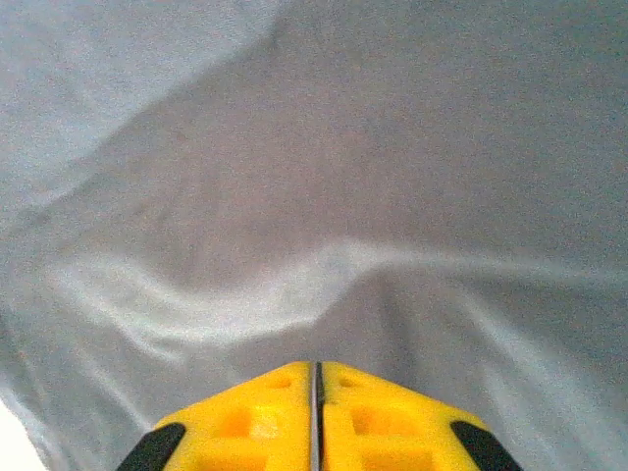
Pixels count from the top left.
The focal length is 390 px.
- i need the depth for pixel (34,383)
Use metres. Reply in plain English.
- The camera sees pixel (34,383) at a depth of 0.379 m.
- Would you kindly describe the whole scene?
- Soft grey fabric with folds and shadows fills most of the view, and a small bright white patch shows in the bottom left corner. Two yellow fingers with dark parts on their outer sides meet at the bottom centre.
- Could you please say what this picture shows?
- It shows a close view of a wrinkled grey cloth with a pair of yellow gripper fingers at the bottom edge.
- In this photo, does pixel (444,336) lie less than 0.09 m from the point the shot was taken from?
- Nope.
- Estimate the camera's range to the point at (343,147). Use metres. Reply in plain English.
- The point at (343,147) is at a depth of 0.145 m.
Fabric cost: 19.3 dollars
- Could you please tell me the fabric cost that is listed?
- The listed fabric cost is 19.3 dollars.
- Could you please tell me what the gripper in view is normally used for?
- It is normally used for grasping and holding objects.
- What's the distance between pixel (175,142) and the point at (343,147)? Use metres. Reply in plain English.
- From pixel (175,142) to the point at (343,147) it is 0.093 m.
